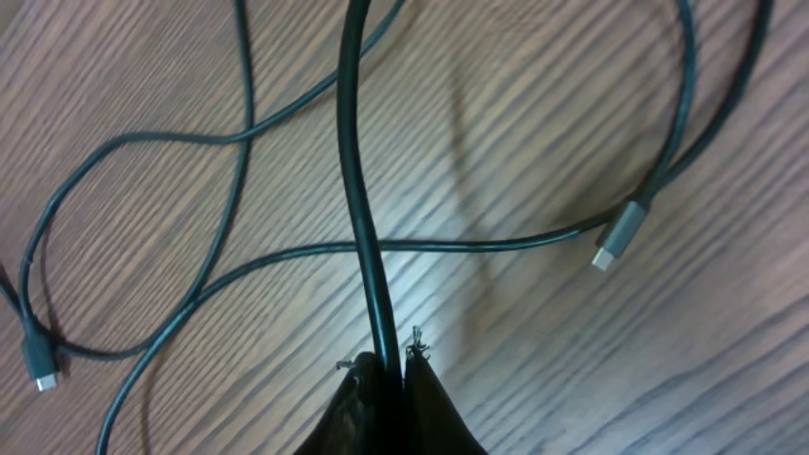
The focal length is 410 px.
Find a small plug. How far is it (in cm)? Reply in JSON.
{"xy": [616, 235], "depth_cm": 16.5}
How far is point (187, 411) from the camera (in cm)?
21.4
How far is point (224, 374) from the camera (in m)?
0.210
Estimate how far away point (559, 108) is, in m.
0.176
